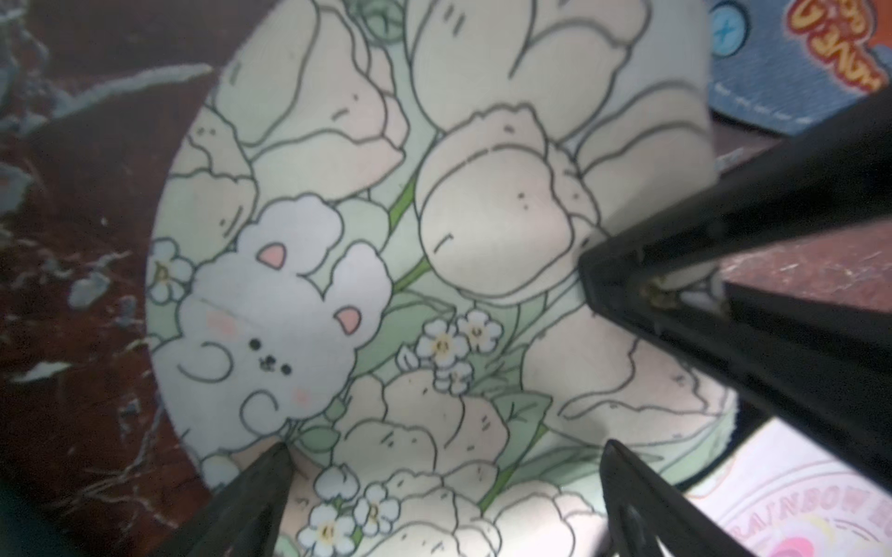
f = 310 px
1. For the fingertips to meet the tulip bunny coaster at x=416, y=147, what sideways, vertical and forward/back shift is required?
0.008 m left, 0.079 m up, 0.031 m forward
